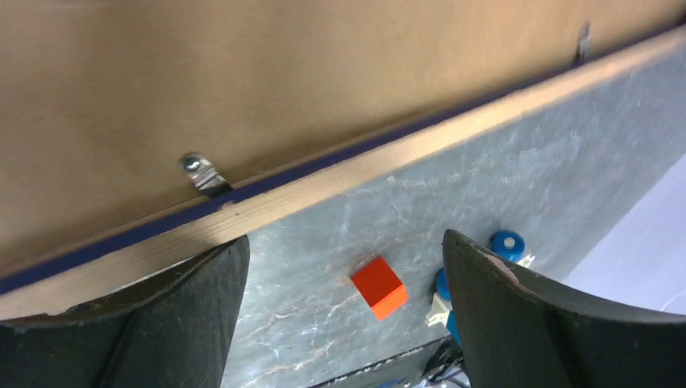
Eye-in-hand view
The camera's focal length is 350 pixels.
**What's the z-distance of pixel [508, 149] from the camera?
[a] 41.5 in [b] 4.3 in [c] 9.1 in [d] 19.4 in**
c

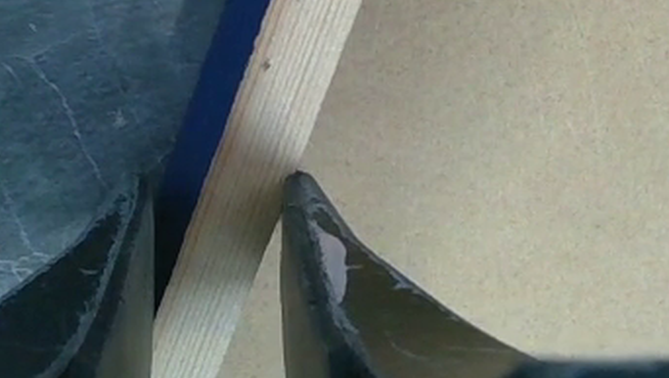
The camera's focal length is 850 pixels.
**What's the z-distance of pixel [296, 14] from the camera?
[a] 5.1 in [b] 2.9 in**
a

